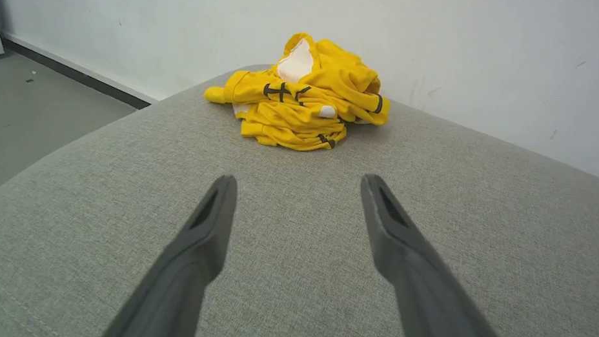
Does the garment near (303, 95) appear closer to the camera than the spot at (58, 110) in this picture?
Yes.
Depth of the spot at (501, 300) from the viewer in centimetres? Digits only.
22.9
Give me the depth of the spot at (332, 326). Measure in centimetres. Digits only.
21.0
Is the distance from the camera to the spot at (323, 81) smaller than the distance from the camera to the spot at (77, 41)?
Yes.
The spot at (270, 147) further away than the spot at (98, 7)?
No.
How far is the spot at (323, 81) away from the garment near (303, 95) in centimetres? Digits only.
3.1
